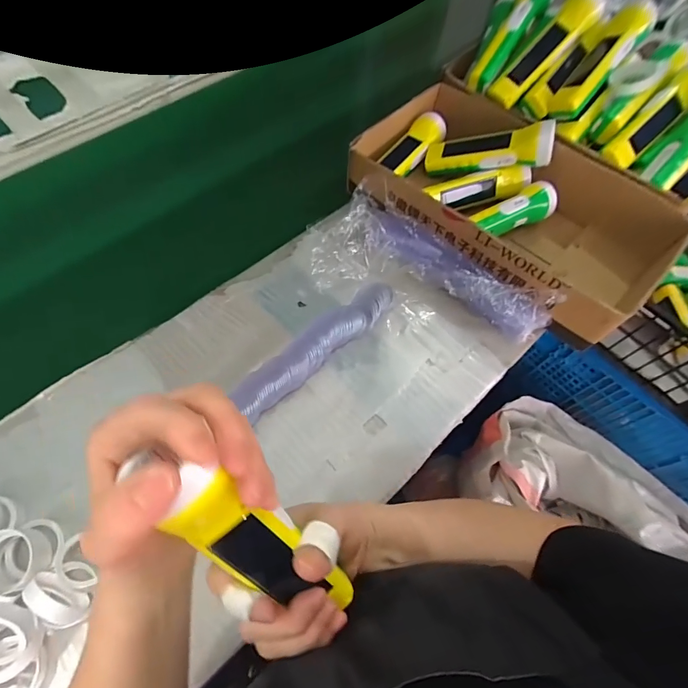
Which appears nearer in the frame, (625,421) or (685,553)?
(685,553)

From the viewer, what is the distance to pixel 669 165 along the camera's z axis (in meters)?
0.578

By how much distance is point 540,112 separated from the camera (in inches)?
25.31

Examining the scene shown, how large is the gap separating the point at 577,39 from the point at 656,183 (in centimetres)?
24.5

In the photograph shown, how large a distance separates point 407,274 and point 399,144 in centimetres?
22.6

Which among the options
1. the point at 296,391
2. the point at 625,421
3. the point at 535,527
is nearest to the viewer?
the point at 535,527

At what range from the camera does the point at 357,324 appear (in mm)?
494

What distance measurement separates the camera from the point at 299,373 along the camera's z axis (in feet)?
1.467

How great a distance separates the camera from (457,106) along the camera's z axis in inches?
26.82

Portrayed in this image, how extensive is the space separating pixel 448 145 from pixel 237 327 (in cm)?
42.3

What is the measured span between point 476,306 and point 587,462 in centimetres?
46.7

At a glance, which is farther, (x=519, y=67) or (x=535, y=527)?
(x=519, y=67)

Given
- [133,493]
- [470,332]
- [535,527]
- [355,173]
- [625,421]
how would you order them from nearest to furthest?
[133,493]
[535,527]
[470,332]
[355,173]
[625,421]

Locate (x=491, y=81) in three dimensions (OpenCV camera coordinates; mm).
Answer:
(211, -381, 642)

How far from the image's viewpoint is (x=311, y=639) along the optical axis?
212 mm

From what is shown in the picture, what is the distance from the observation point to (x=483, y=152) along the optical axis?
0.604m

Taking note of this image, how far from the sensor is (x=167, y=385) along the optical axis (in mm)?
433

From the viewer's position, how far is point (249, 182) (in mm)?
659

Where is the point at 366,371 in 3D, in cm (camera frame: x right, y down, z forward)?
(2.4, 3.7, 47.9)

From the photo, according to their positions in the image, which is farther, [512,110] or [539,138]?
[512,110]

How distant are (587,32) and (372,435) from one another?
0.660 metres

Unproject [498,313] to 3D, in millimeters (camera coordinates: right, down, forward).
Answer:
(188, -33, 510)

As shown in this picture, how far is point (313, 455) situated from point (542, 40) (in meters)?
0.671
